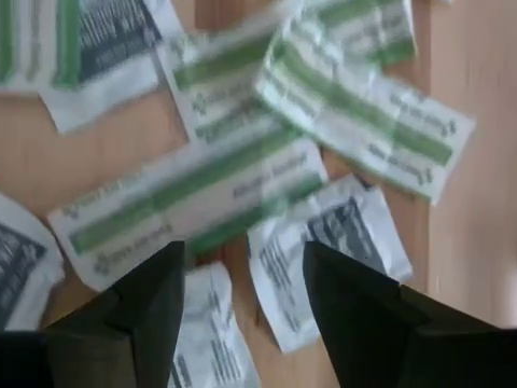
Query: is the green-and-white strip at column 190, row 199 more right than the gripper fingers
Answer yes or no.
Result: No.
